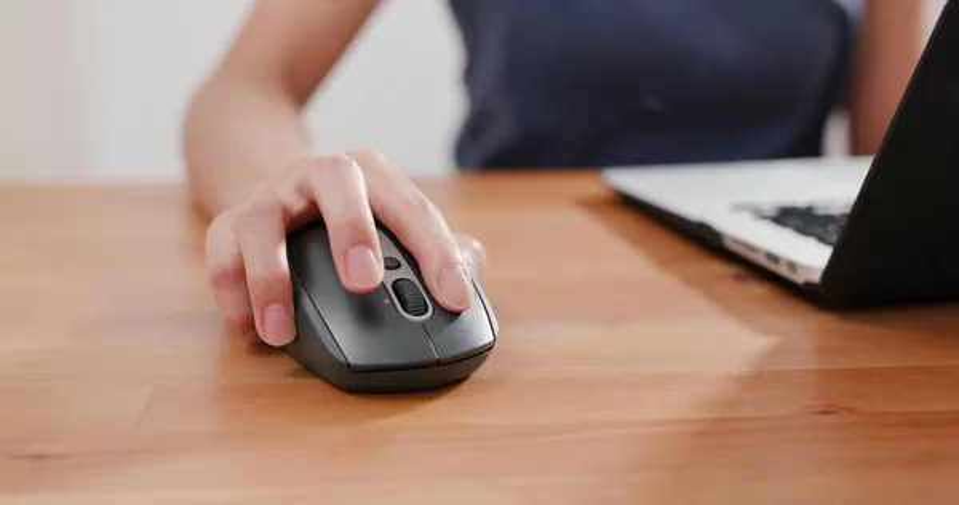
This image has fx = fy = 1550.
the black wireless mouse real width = 7.0 centimetres
